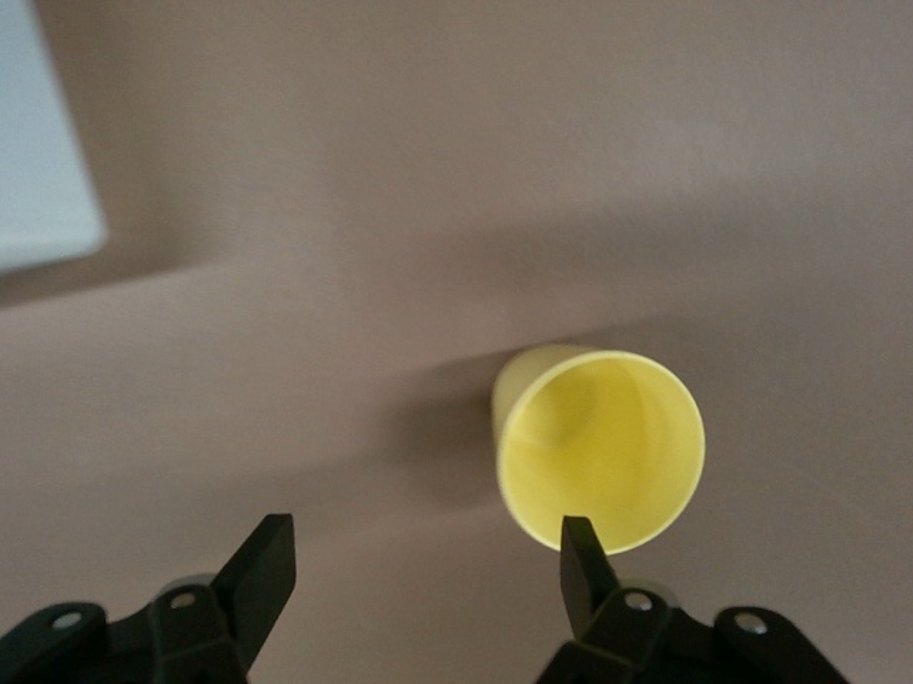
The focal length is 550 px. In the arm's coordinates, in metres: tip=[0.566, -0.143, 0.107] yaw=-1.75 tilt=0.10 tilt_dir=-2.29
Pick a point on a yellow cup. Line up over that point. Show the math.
Yellow cup: pixel (597, 426)
Going straight down, the gripper lands at: (421, 444)
Error right in the picture ≈ 0.085 m
Error up in the picture ≈ 0.008 m
Picture right, in the arm's axes = (cos(yaw), sin(yaw)) = (cos(-1.75), sin(-1.75)) = (-0.178, -0.984)
Picture up, in the arm's axes = (-sin(yaw), cos(yaw)) = (0.984, -0.178)
Move = error right × picture right + error up × picture up = 0.085 × (-0.178, -0.984) + 0.008 × (0.984, -0.178) = (-0.007, -0.085) m
Target = tip + move = (0.566, -0.143) + (-0.007, -0.085) = (0.559, -0.228) m
Distance to move = √((-0.007)² + (-0.085)²) = 0.085 m
Lined up already (within 0.02 m)? 0.085 ≥ 0.02, so no
